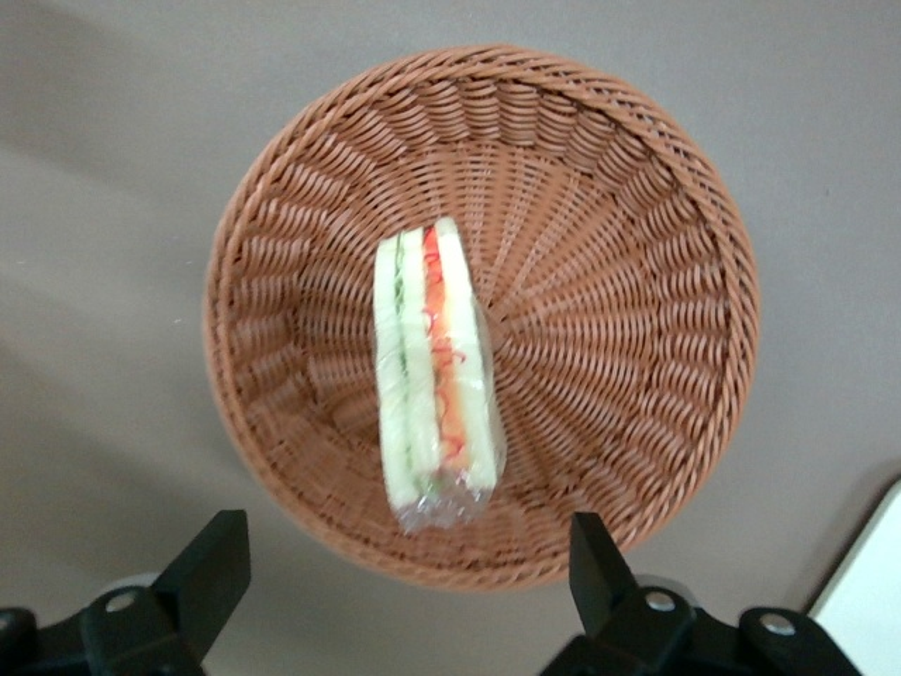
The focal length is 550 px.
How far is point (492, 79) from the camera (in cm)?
26.3
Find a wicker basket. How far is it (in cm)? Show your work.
Position in the image: (635, 282)
Endpoints: (298, 116), (666, 521)
Size in pixels = √((666 - 298)² + (521 - 116)²) = 547 px
Real size ≈ 28.8 cm
Distance = focal length × real size / size in pixels = 550 × 28.8 / 547 = 29.0 cm
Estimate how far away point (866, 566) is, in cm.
36.4
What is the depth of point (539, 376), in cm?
33.1
